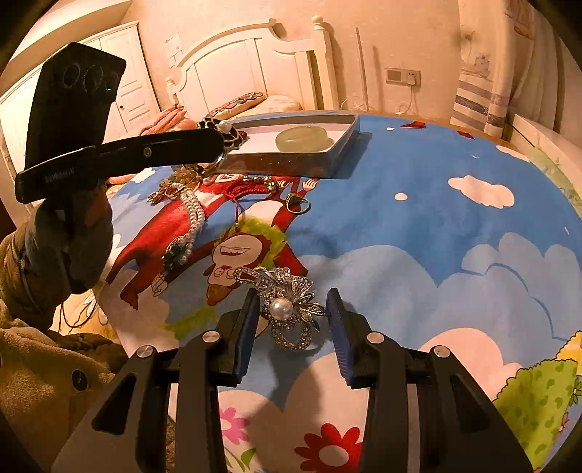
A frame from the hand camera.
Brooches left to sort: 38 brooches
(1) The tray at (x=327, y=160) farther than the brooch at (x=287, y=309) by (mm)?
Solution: That's about 116 mm.
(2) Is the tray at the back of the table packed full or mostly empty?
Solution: The tray is mostly empty.
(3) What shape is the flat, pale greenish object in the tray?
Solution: Round, like a disc
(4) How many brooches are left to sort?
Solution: 38 brooches
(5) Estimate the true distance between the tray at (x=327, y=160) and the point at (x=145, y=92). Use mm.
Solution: Best guess: 2569 mm.
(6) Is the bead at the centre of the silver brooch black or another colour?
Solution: White
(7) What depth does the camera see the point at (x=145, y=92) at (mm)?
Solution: Somewhere near 1594 mm.
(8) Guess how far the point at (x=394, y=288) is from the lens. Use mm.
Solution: I'd say 130 mm.
